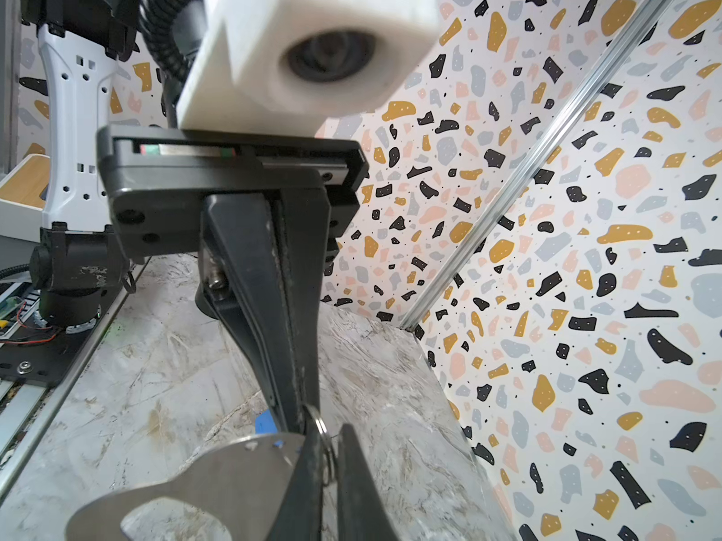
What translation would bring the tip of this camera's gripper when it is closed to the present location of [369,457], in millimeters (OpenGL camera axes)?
(21, -241, -416)

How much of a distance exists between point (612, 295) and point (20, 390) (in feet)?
2.90

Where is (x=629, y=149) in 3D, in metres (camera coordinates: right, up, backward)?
(0.521, 0.224, -0.653)

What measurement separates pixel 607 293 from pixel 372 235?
1.597ft

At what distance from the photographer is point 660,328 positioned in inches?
21.02

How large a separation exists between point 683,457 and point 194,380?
699 mm

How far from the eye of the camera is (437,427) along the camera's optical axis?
0.67m

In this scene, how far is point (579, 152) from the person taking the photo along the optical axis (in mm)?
730

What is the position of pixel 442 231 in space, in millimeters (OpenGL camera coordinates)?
(217, 102, -859)

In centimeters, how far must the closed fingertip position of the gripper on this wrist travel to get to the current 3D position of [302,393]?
1.5

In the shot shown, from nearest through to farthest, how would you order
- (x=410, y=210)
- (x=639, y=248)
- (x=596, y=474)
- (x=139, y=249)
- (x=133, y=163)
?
(x=133, y=163), (x=139, y=249), (x=596, y=474), (x=639, y=248), (x=410, y=210)

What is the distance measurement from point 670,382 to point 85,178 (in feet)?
2.72

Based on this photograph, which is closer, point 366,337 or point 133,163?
point 133,163

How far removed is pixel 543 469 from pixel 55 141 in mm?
861

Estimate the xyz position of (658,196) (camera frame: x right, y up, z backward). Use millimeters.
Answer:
(518, 122, -592)

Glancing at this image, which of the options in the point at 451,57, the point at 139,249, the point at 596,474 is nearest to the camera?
the point at 139,249

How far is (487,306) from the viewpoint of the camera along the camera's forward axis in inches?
31.27

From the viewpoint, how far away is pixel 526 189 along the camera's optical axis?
810 mm

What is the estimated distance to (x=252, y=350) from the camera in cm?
11.6

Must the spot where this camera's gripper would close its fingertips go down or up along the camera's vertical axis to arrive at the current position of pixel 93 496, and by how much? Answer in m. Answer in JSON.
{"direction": "down", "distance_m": 0.162}

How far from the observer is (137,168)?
0.08 m

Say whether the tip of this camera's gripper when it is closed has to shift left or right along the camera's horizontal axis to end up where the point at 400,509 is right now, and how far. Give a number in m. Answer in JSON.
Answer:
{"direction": "right", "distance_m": 0.068}

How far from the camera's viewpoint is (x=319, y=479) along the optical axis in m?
0.07

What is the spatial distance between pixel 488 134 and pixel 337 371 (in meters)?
0.63

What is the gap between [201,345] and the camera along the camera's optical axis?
18.97 inches

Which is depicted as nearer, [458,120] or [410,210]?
[458,120]
